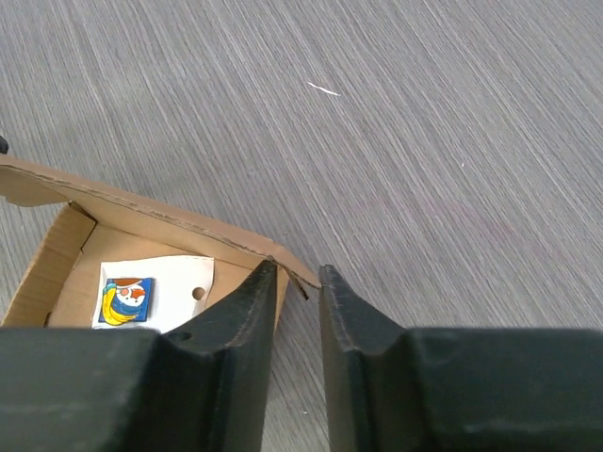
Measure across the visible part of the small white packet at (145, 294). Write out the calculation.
True span ≈ 6.2 cm
Endpoints: (98, 294), (207, 294)
Apparent span = 207 - 98 = 109 px
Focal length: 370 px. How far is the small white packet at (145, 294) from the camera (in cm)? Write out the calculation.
Distance from the camera = focal length * true span / apparent span = 370 * 6.2 / 109 = 21.0 cm
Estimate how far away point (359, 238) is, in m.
0.237
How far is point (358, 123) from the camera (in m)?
0.261
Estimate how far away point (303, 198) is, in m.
0.242
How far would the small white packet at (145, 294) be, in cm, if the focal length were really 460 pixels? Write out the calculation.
Distance from the camera = focal length * true span / apparent span = 460 * 6.2 / 109 = 26.2 cm
